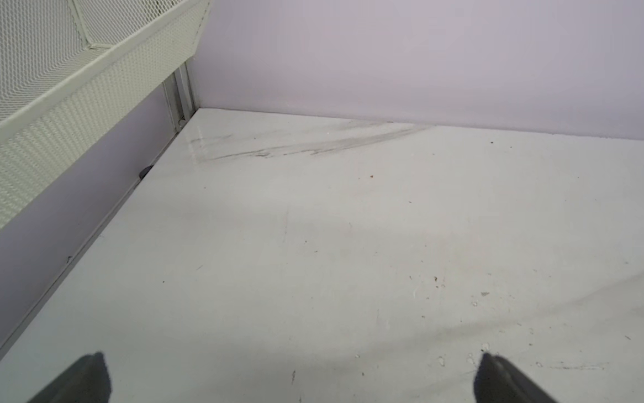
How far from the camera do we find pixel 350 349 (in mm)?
264

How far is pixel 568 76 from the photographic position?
0.432 m

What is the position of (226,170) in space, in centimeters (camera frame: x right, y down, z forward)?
(-10.7, -3.3, 40.4)

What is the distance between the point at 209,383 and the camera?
0.810ft

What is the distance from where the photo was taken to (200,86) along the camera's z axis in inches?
20.49

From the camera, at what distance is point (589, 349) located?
0.267 metres

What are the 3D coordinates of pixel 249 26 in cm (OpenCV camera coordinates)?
(-9.4, -21.0, 45.6)

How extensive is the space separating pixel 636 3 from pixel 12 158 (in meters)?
0.523

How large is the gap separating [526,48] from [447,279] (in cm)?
27.8

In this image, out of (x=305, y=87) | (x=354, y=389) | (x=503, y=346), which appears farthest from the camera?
(x=305, y=87)

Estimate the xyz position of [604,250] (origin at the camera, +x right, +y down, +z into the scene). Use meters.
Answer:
(0.229, 0.035, 0.326)

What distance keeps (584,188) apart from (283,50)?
1.177ft

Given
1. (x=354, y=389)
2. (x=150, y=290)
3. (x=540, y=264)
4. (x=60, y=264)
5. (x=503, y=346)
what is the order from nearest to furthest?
(x=354, y=389)
(x=503, y=346)
(x=150, y=290)
(x=540, y=264)
(x=60, y=264)

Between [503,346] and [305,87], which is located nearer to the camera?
[503,346]

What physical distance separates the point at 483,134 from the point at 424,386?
0.983 ft

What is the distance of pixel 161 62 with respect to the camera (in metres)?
0.237

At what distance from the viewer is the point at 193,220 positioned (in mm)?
351

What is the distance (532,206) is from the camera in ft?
1.191

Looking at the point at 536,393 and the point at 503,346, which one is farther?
the point at 503,346

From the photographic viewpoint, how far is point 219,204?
365mm

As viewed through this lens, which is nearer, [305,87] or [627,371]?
[627,371]

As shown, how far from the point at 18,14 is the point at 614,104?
1.917ft

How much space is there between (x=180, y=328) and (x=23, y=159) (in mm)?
166
